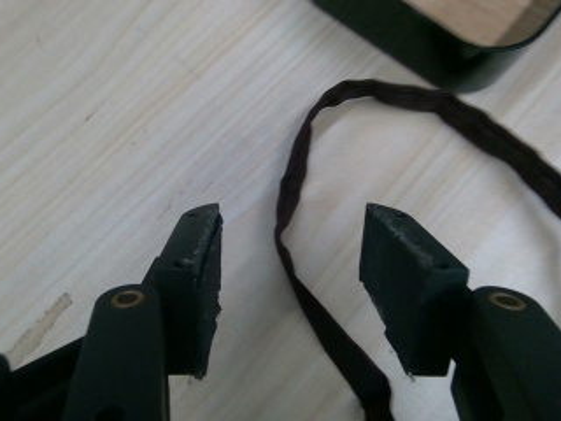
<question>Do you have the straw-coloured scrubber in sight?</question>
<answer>no</answer>
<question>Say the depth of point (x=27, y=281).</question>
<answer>about 15.2 centimeters</answer>
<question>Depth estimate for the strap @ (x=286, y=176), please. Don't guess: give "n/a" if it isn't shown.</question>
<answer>about 14.9 centimeters</answer>
